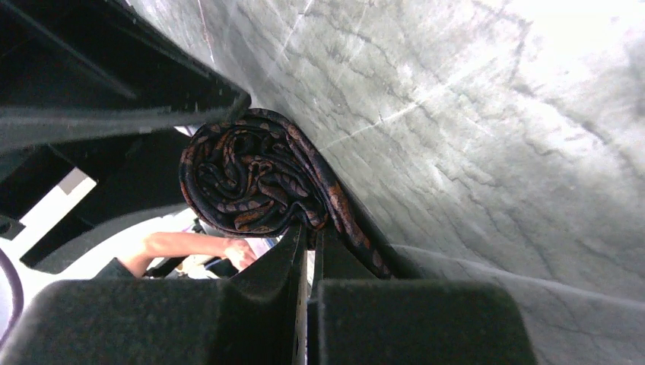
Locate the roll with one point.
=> [248, 178]
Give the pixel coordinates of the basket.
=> Basket not found.
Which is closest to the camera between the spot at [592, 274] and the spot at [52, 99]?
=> The spot at [592, 274].
